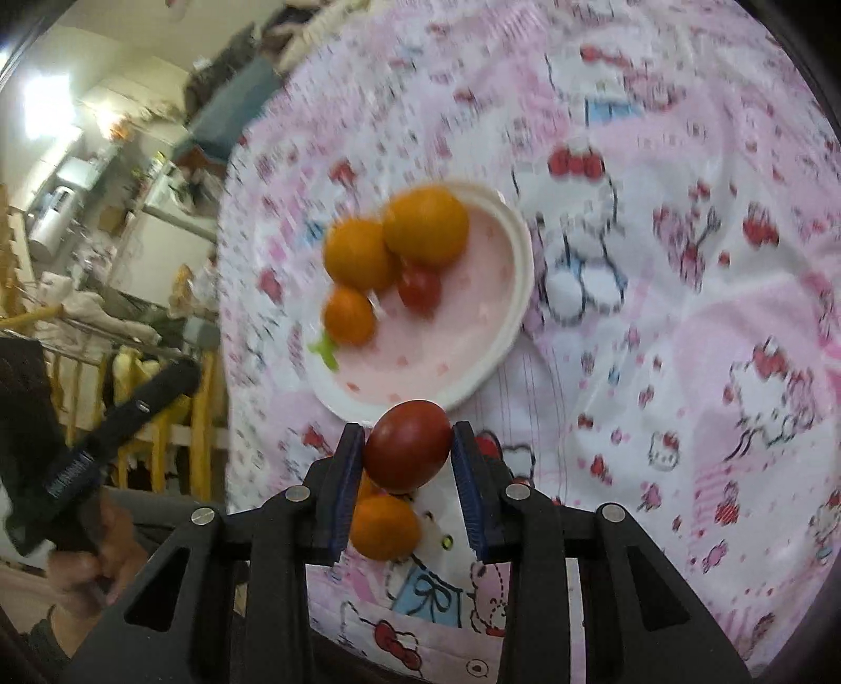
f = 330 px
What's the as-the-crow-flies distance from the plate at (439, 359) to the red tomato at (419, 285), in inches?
2.0 inches
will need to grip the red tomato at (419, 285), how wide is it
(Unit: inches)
1.2 inches
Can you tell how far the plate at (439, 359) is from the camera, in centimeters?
21.8 centimeters
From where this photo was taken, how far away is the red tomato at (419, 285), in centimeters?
21.8 centimeters
